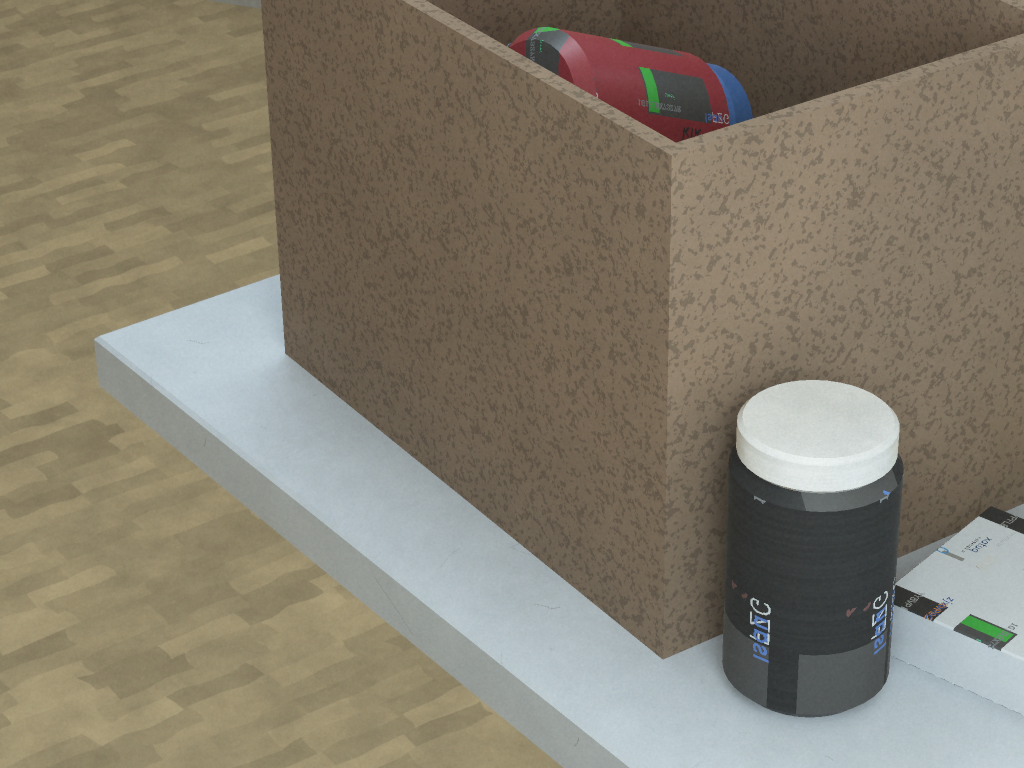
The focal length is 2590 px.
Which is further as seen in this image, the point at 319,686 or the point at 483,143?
the point at 319,686

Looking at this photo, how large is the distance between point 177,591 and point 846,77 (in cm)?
165.4

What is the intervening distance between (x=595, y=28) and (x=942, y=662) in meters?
0.396

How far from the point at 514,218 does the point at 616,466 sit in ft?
0.346

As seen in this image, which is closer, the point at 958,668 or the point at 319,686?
the point at 958,668

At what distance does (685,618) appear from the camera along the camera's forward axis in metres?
1.021

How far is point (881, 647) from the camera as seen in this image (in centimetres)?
98.3

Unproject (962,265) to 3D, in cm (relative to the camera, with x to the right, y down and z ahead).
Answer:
(17.9, -4.7, 102.7)

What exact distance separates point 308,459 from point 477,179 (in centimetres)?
18.6

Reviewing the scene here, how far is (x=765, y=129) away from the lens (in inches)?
36.75

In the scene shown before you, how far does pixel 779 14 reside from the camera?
115.4 cm

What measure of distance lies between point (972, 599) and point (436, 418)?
9.91 inches

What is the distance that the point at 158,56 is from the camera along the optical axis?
12.703ft

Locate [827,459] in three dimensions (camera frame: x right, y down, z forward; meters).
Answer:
(0.113, 0.027, 0.930)

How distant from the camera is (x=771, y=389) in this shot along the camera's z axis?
0.972 m

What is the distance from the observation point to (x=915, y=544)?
1.086 meters

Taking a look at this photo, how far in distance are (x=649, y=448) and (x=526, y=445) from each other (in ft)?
0.306

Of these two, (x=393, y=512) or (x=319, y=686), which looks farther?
(x=319, y=686)

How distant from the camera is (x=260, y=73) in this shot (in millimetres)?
3812

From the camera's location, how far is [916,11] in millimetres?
1076

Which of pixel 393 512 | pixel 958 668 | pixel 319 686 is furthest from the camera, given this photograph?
pixel 319 686

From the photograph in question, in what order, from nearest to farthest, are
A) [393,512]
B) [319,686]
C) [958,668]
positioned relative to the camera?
[958,668], [393,512], [319,686]

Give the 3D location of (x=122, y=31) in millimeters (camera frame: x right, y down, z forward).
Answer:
(-596, -539, 3957)
